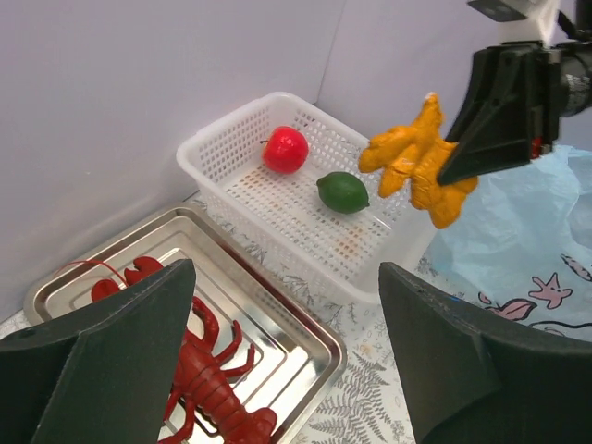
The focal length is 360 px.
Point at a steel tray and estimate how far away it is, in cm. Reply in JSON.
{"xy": [305, 319], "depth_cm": 49.7}
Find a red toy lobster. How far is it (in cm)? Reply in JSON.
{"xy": [208, 379], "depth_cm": 39.0}
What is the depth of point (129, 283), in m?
0.47
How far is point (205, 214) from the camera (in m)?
0.57
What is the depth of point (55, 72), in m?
0.33
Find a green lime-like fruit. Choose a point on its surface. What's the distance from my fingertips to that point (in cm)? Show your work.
Where the fingertips would meet: pixel (285, 269), depth ≈ 14.9 cm
Green lime-like fruit: pixel (343, 191), depth ≈ 58.8 cm
Forward = object depth − fingertip depth = 58.8 − 14.9 = 43.9 cm
Right of the fingertips ≈ 9.0 cm
Down from the fingertips ≈ -7.2 cm
Distance = √(forward² + right² + down²) = √(43.9² + 9.0² + (-7.2)²) = 45.4 cm
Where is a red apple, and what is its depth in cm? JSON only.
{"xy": [285, 149], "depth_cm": 59.7}
